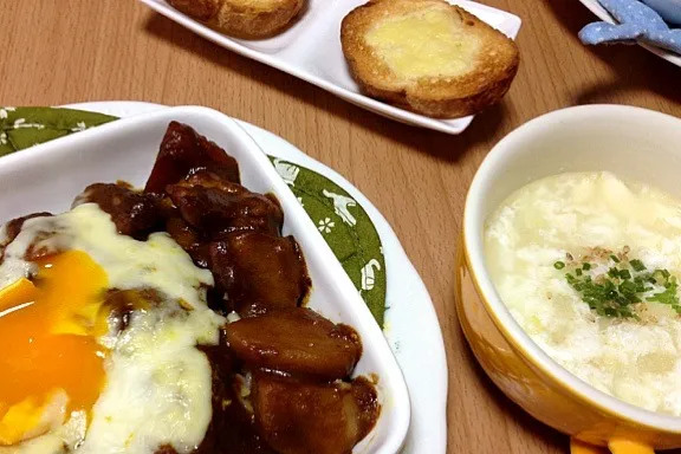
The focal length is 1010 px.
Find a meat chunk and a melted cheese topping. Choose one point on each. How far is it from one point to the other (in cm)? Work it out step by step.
Meat chunk: at (296, 344), depth: about 31.4 cm
Melted cheese topping: at (425, 44), depth: about 44.9 cm
Gap across the image: about 13.7 cm
Depth gap = 44.9 - 31.4 = 13.5 cm
Straight-line distance = sqrt(gap across the image^2 + depth gap^2) = sqrt(13.7^2 + 13.5^2) = 19.2 cm
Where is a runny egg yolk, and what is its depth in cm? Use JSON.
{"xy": [28, 355], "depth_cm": 29.5}
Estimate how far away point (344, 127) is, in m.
0.441
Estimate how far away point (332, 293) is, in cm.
32.8
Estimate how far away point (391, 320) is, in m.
0.355
